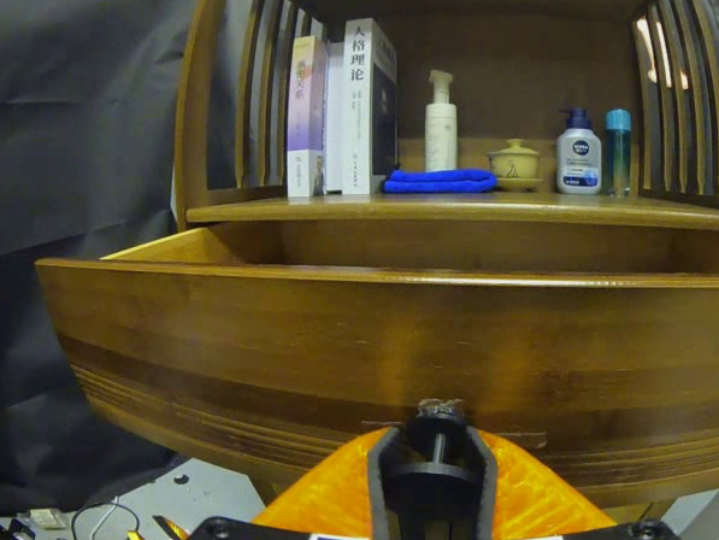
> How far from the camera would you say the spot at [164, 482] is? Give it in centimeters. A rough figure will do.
Roughly 69 cm from the viewpoint.
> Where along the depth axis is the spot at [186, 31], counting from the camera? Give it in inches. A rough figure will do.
Roughly 34 in from the viewpoint.
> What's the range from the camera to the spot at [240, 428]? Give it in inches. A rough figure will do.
The camera is 7 in from the spot at [240, 428].
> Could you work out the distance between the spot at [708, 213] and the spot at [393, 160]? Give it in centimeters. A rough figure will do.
Around 43 cm, point to point.
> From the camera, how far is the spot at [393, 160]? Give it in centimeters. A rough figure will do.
I'd say 56 cm.
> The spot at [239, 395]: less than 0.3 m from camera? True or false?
True
